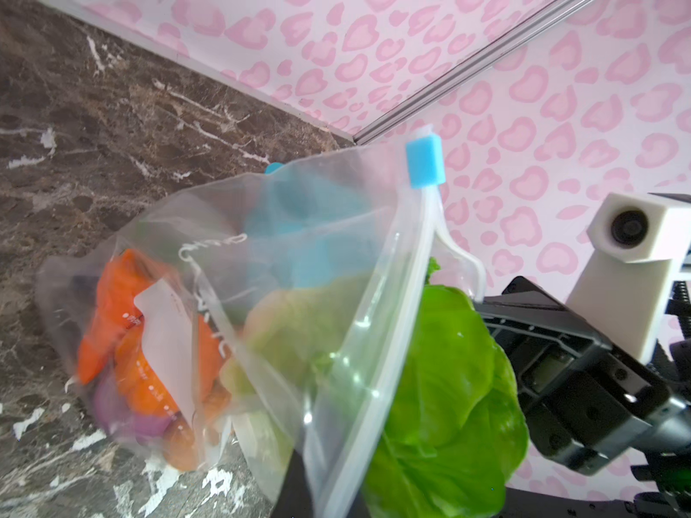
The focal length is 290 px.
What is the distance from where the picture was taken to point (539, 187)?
70.0cm

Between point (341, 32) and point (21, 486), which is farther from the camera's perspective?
point (341, 32)

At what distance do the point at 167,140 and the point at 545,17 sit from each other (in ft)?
2.526

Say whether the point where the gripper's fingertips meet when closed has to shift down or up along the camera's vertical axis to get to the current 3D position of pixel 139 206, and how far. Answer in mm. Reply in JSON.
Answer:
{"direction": "up", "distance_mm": 108}

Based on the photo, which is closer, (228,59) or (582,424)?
(582,424)

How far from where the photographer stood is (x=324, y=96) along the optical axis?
0.664 meters

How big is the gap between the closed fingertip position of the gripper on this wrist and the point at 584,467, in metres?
0.169

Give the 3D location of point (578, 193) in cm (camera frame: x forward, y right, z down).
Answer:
(66.6, 48.8, -13.1)

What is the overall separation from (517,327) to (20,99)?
457mm

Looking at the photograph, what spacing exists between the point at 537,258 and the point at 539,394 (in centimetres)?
62.6

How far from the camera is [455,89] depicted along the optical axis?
0.762 m

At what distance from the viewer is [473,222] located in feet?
2.541

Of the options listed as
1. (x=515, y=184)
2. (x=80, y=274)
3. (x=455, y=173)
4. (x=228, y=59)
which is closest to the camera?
(x=80, y=274)

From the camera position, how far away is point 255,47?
0.482 meters

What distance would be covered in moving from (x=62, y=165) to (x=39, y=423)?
224 mm

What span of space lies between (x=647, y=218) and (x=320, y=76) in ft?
1.929

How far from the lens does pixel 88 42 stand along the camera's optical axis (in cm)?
31.5

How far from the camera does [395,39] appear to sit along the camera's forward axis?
1.893 feet

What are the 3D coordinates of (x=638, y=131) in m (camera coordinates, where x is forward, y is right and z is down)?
(0.610, 0.553, -0.226)

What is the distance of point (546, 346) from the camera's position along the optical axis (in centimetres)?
18.4

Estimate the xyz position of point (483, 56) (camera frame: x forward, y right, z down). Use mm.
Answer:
(701, 314, -436)

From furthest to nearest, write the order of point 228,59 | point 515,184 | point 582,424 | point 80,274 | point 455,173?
point 455,173
point 515,184
point 228,59
point 80,274
point 582,424

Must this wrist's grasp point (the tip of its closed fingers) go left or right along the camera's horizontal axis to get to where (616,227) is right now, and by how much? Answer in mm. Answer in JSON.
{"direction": "right", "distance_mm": 162}

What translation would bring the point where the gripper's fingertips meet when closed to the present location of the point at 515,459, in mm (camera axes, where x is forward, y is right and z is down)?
(4, 64, 9)

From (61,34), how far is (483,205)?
0.813 m

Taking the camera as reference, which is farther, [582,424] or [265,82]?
[265,82]

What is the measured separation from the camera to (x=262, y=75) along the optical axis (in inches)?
21.39
